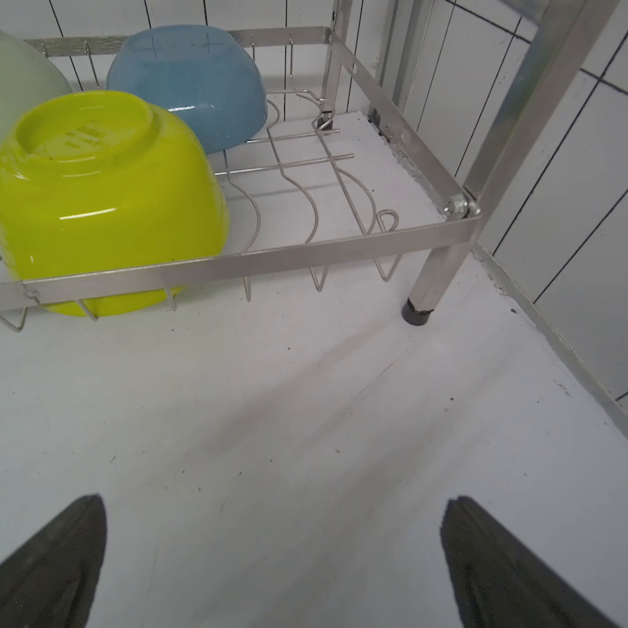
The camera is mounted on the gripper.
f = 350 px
(1) Under 5.3 centimeters from my fingertips to the dish rack at [249, 262]?
(1) Yes
(2) No
Solution: 2
